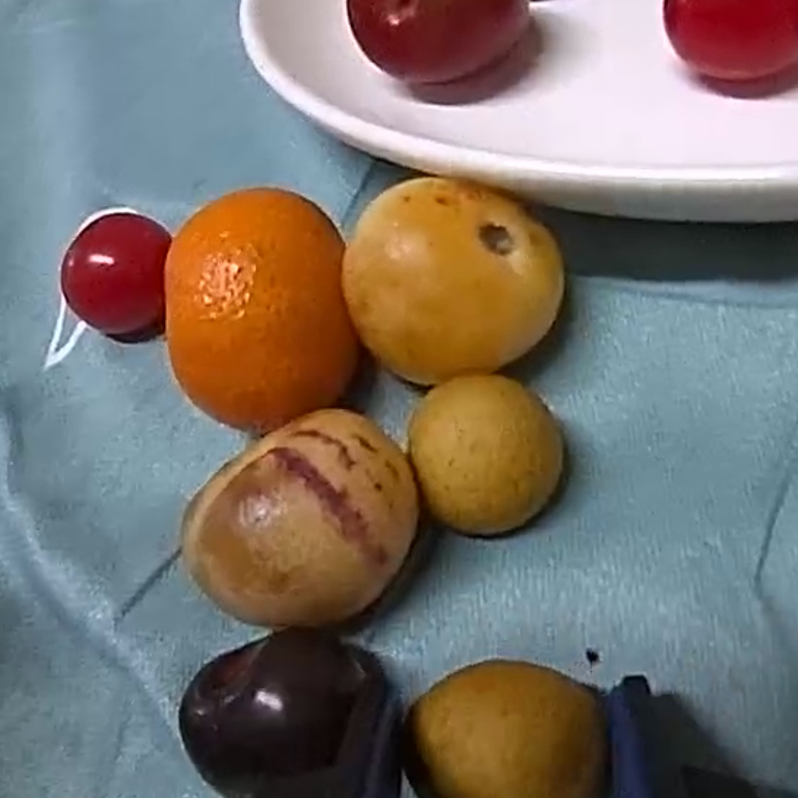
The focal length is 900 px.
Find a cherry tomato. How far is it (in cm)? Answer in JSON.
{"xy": [117, 275], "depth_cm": 18.6}
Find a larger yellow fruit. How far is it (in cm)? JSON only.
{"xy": [453, 279], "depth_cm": 14.4}
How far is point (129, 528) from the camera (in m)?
0.170
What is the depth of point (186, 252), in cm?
15.1
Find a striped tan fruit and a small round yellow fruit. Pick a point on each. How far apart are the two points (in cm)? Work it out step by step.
Striped tan fruit: pixel (300, 516), depth ≈ 12.7 cm
Small round yellow fruit: pixel (487, 450), depth ≈ 14.0 cm
Offset in the image plane ≈ 2.8 cm
Depth offset = 14.0 − 12.7 = 1.3 cm
Distance = √(offset in the image plane² + depth offset²) = √(2.8² + 1.3²) = 3.1 cm
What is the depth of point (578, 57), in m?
0.201
